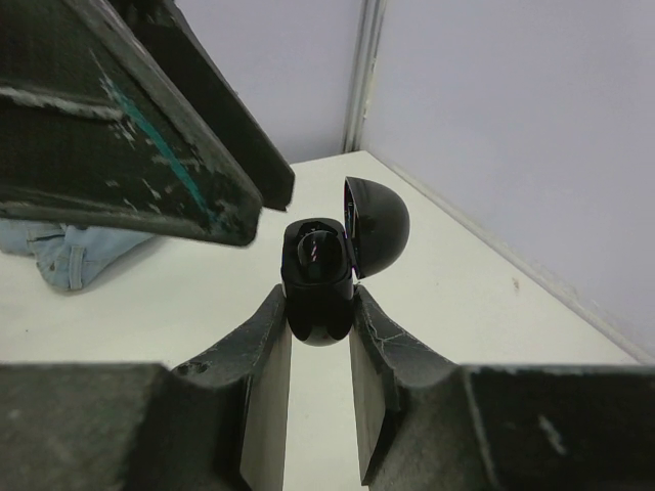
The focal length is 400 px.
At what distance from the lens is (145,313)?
1.616 feet

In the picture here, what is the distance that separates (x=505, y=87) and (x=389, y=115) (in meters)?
0.268

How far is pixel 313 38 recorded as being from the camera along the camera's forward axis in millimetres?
730

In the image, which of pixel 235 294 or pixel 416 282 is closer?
pixel 235 294

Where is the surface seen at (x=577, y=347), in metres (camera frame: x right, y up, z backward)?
(0.332, -0.133, -0.525)

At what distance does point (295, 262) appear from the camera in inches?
4.65

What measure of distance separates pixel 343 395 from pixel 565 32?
20.38 inches

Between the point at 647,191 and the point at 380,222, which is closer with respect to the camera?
the point at 380,222

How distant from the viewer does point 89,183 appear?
0.084 meters

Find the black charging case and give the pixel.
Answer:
(317, 275)

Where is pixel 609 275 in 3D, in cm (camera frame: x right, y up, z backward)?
(37.7, -3.9, -52.9)

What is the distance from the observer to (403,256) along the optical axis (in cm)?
63.2

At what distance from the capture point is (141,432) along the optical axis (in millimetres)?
33

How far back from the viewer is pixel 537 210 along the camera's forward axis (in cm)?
59.2

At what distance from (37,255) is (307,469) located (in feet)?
1.448

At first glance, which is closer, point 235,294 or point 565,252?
point 235,294

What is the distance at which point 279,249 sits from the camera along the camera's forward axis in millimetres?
611

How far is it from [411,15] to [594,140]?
0.380 metres
